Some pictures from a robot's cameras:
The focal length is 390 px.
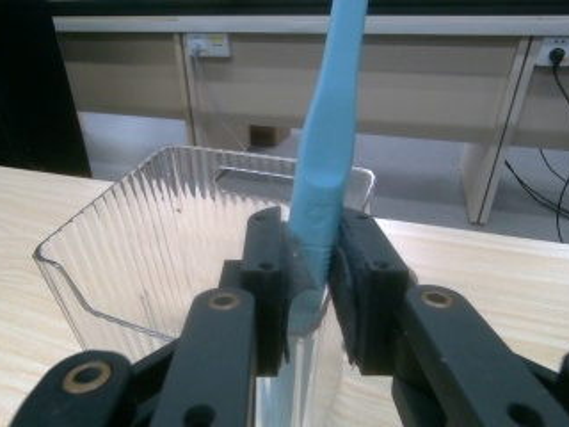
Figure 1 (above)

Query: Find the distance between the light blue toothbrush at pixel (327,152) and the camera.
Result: 8 cm
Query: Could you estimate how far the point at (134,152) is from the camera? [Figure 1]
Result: 218 cm
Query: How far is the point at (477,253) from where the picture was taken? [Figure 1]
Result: 31 cm
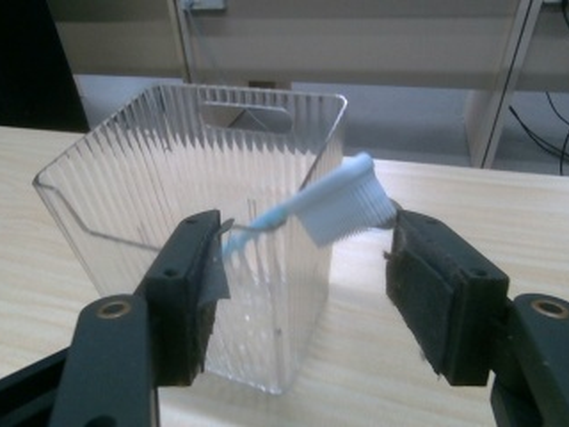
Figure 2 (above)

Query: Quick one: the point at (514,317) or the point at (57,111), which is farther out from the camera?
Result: The point at (57,111)
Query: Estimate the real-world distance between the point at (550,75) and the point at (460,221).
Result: 127 cm
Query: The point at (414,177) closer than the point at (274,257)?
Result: No
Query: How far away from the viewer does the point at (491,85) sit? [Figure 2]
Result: 132 cm
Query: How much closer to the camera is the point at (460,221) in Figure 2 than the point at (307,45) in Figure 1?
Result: 104 cm
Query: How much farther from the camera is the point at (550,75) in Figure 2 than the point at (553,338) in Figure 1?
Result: 100 cm
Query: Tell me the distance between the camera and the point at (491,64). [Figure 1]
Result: 122 cm
